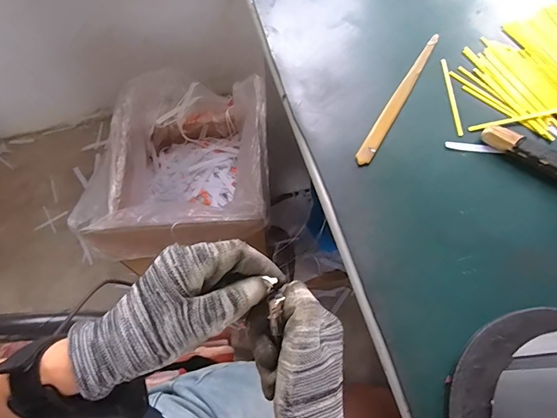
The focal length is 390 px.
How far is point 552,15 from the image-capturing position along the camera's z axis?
510 millimetres

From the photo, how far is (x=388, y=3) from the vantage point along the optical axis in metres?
0.518

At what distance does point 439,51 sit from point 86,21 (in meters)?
1.024

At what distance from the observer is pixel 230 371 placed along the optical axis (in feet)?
1.784

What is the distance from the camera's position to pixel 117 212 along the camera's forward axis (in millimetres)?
742

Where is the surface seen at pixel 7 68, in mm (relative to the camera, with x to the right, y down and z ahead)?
(-777, -405, 1135)

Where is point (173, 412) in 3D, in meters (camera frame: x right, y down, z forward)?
(-0.116, 0.225, 0.435)

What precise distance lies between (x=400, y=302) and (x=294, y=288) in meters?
0.139

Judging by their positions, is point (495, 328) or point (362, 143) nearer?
point (495, 328)

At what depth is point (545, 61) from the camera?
480 mm

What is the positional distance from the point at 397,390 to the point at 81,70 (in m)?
1.234

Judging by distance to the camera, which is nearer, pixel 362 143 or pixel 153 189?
pixel 362 143

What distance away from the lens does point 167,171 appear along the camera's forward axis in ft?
3.436

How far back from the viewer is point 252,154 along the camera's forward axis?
31.25 inches

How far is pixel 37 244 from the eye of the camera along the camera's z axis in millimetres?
1159

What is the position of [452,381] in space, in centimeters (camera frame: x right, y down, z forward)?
(14.6, 14.4, 33.1)

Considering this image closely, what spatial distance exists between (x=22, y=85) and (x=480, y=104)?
1262 millimetres

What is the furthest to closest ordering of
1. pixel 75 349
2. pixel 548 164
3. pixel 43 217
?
1. pixel 43 217
2. pixel 548 164
3. pixel 75 349

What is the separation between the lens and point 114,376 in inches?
9.74

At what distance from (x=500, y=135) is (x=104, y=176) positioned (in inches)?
27.31

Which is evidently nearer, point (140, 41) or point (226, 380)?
point (226, 380)

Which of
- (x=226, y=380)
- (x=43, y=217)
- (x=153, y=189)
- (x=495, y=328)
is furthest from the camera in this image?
(x=43, y=217)

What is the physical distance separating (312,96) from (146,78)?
0.669 m
